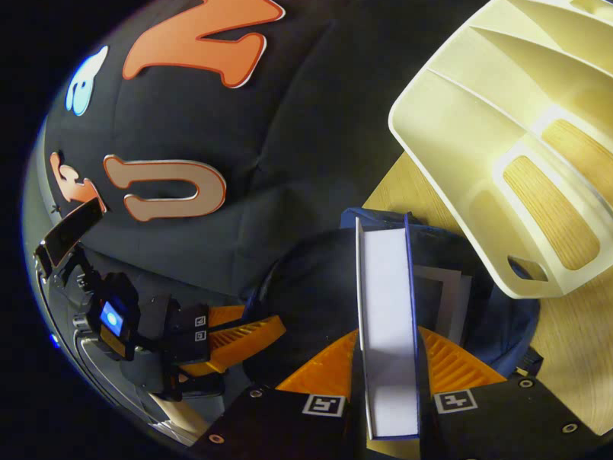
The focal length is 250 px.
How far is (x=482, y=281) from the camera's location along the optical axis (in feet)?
0.742

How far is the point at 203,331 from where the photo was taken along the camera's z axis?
0.188 m

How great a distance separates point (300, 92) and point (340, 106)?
8.4 centimetres

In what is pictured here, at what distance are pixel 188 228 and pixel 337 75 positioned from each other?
544 millimetres

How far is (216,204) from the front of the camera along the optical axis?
58.1 centimetres

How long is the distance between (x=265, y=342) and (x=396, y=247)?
0.485ft

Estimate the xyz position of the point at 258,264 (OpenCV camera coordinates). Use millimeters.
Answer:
(-149, 116, 731)

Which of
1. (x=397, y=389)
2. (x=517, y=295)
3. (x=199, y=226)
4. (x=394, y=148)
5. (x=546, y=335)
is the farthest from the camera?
(x=199, y=226)

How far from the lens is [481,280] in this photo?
0.227m

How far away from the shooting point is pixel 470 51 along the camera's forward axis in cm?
13.8

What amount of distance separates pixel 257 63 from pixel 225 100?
0.091 meters

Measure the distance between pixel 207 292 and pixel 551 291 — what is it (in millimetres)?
877

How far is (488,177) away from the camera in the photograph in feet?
0.813

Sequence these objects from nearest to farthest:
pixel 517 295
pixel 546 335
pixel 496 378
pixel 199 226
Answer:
pixel 496 378, pixel 517 295, pixel 546 335, pixel 199 226

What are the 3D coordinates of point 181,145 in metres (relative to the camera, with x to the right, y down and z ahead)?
(-0.265, -0.181, 0.423)

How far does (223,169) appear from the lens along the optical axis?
0.498 metres

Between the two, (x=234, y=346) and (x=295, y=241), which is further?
(x=295, y=241)

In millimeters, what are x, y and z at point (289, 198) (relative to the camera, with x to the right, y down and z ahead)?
(-44, -88, 609)

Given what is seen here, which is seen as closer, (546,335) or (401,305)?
(401,305)

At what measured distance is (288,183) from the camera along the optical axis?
58.2cm

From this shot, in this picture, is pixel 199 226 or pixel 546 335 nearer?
pixel 546 335

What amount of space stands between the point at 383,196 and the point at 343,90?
12.21 inches

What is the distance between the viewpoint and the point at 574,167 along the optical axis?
0.135m
